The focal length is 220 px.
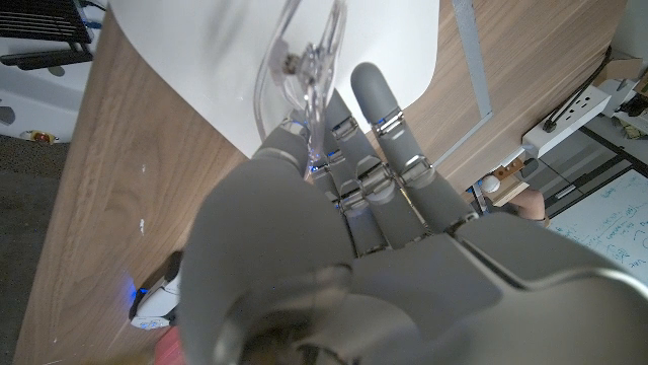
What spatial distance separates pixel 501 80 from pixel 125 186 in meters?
0.490

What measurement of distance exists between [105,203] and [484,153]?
0.646 m

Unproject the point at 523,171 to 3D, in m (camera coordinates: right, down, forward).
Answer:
(1.062, -0.107, 1.198)

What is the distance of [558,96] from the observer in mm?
459

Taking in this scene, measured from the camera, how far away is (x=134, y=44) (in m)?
0.127

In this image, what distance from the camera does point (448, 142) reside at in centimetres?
40.0

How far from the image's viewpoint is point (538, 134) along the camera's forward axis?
50.5 centimetres

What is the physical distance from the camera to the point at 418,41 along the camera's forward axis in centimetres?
19.9

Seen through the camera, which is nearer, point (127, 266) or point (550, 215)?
point (127, 266)

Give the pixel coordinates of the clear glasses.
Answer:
(304, 61)

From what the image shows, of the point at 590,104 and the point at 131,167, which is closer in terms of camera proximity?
the point at 131,167

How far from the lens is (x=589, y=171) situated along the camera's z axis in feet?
5.129

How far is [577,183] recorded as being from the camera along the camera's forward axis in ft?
5.199

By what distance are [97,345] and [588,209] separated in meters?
2.424

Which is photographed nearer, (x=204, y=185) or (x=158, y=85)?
(x=158, y=85)

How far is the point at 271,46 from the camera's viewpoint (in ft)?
0.515

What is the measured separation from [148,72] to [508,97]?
49.2cm

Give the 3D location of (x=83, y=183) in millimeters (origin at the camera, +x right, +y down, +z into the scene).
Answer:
(-205, -8, 190)
